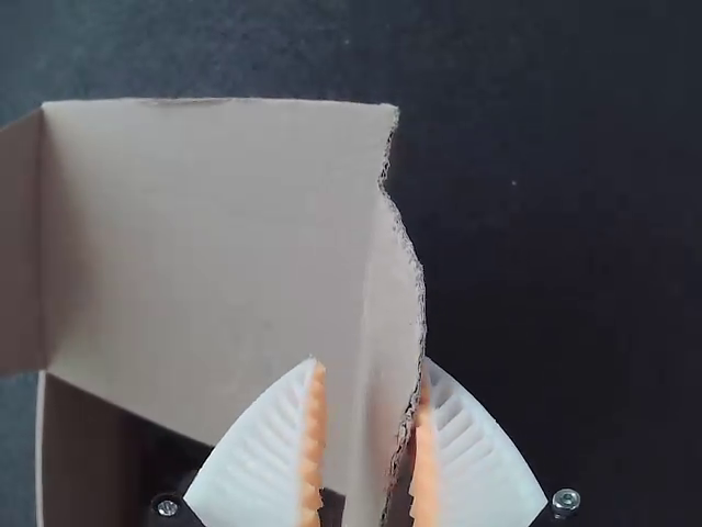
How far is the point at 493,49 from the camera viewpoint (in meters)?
0.29

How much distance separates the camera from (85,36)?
401mm

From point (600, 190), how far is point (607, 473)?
0.440 feet

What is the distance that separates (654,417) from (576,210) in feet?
0.35

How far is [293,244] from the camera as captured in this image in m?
0.19

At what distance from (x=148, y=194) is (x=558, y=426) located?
203 millimetres

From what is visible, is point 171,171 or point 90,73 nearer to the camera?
point 171,171

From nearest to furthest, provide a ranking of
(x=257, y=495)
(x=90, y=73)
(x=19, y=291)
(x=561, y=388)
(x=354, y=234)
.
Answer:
(x=257, y=495) → (x=354, y=234) → (x=19, y=291) → (x=561, y=388) → (x=90, y=73)

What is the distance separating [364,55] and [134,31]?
19.0 centimetres

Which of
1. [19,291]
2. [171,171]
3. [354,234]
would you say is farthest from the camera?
[19,291]

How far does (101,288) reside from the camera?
224 mm

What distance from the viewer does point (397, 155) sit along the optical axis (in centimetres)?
29.8

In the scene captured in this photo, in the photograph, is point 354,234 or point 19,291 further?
point 19,291

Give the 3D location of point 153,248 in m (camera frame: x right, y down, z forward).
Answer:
(-0.075, -0.010, 0.210)

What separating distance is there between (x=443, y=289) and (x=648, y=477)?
13.9 cm

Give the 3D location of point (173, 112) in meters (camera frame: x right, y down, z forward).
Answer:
(-0.066, -0.058, 0.198)

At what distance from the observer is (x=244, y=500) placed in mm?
102

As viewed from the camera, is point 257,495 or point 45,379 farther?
point 45,379

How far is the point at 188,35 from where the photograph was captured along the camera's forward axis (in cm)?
35.8

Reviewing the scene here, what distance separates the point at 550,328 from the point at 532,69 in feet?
0.42

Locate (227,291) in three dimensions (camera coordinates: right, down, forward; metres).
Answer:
(-0.044, 0.005, 0.200)

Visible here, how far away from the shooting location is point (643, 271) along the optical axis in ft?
0.83

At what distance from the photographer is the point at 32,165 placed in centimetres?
22.2
